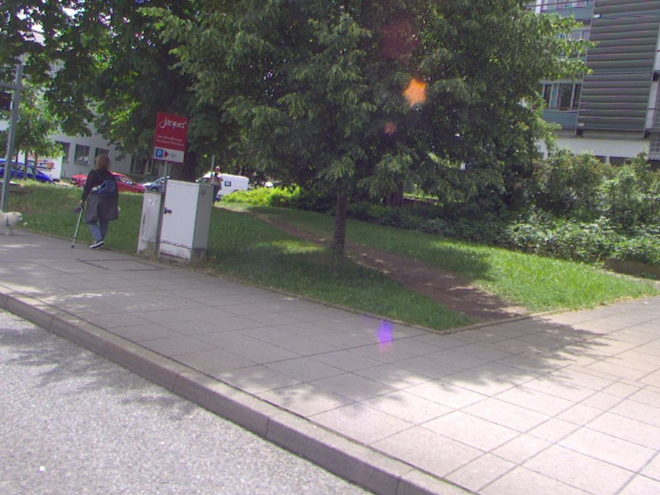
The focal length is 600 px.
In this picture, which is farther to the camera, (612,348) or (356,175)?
(356,175)

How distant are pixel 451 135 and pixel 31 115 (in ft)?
76.5

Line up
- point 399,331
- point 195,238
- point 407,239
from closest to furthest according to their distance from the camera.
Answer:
point 399,331 → point 195,238 → point 407,239

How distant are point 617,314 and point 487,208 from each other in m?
12.5

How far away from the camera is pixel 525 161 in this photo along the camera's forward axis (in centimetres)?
2271

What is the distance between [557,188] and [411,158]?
50.4 feet

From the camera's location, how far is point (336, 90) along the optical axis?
7907 millimetres

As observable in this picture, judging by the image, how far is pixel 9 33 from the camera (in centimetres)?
1963

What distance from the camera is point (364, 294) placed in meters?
8.50

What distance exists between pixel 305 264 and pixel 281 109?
2.83m

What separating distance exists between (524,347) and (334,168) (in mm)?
3333

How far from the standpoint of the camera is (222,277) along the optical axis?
9.22 m

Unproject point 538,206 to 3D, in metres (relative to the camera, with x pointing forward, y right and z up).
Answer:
(22.39, 7.98, 1.51)

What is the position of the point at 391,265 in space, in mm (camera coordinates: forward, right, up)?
(11907, 1240, -339)

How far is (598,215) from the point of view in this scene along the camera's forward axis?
68.9 feet

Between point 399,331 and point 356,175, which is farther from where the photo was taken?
point 356,175

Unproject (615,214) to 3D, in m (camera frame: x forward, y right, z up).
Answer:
(19.65, 9.68, 1.07)

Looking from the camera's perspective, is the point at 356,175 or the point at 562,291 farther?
the point at 562,291

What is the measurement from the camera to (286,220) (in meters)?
18.3

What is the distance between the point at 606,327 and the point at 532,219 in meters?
12.9

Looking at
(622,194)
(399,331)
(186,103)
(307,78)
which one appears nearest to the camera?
(399,331)

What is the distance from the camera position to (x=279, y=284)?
8.90 meters

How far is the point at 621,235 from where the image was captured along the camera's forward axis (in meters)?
18.5
